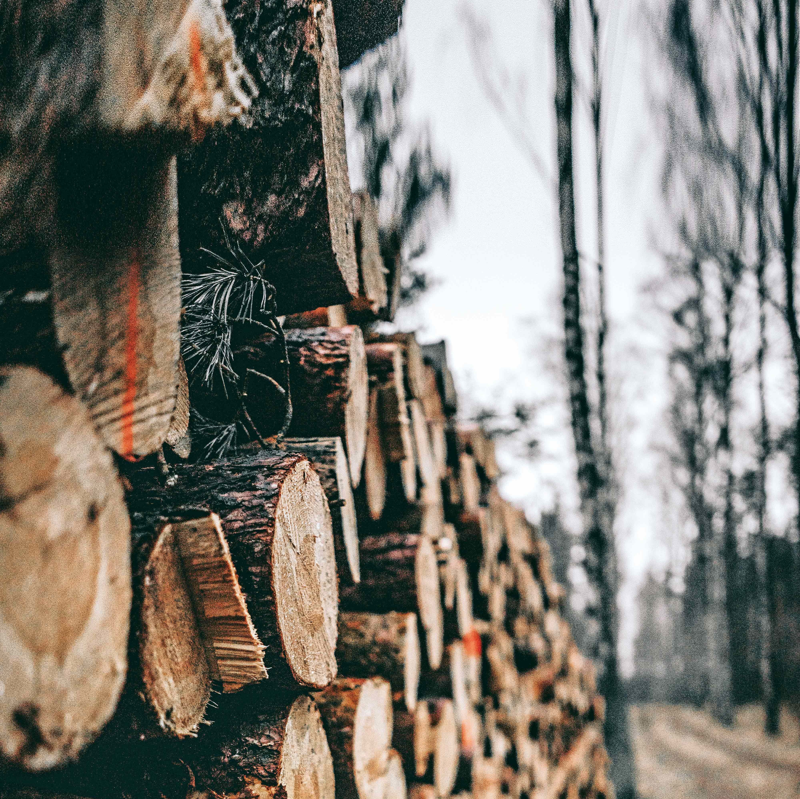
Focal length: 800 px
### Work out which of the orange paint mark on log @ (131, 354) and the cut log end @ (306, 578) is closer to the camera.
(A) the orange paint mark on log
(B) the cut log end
(A)

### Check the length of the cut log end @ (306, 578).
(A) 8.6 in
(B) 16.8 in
(A)

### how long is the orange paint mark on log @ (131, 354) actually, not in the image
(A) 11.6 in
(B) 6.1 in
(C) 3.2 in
(B)

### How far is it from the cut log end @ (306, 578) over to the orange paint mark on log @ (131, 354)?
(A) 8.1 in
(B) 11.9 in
(B)

